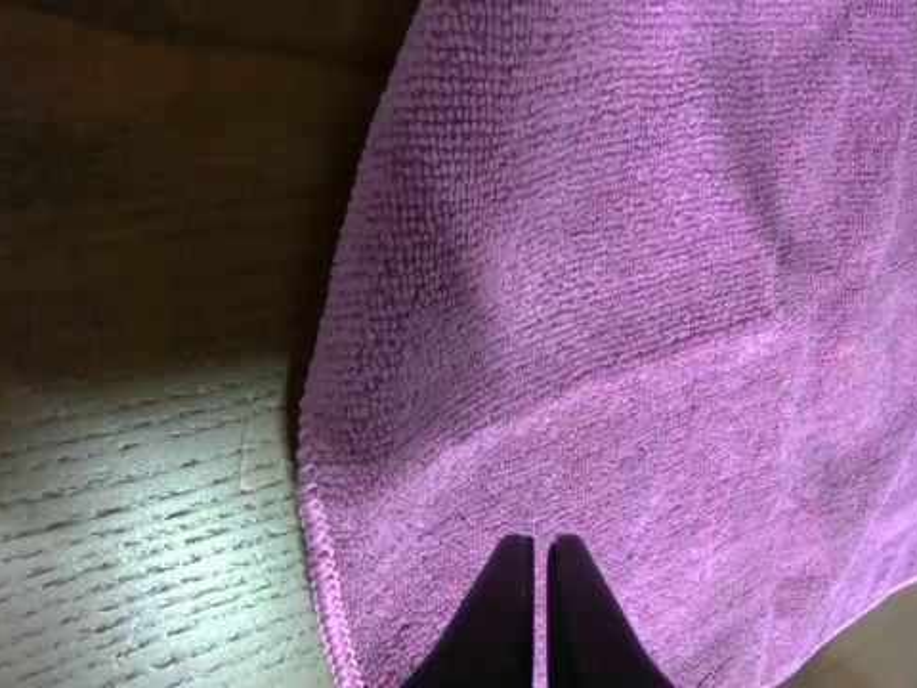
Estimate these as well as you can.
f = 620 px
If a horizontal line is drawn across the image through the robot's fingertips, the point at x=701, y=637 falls below it.
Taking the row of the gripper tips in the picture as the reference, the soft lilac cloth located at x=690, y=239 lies above it.
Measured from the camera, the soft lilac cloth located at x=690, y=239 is 0.138 m away.
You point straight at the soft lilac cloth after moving 0.035 m right and 0.032 m up.
